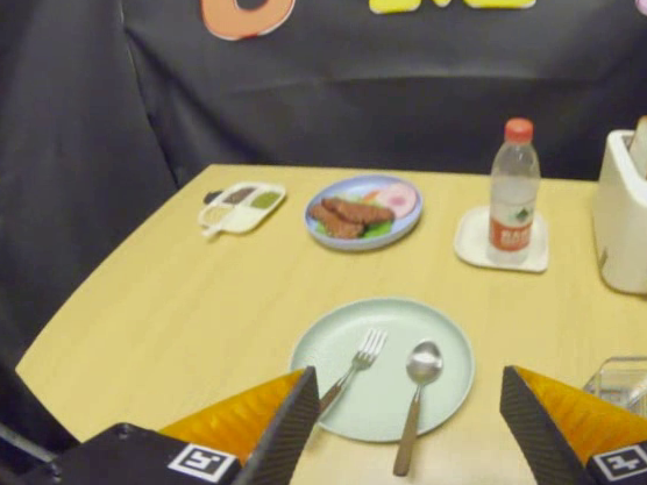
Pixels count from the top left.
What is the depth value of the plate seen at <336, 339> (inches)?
Roughly 17.3 inches.

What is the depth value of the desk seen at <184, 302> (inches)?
Roughly 22.1 inches.

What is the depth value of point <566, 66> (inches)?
Roughly 20.6 inches.

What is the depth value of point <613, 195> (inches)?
Roughly 14.1 inches.

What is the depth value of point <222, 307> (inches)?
Roughly 21.1 inches.

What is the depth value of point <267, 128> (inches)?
Roughly 35.9 inches.

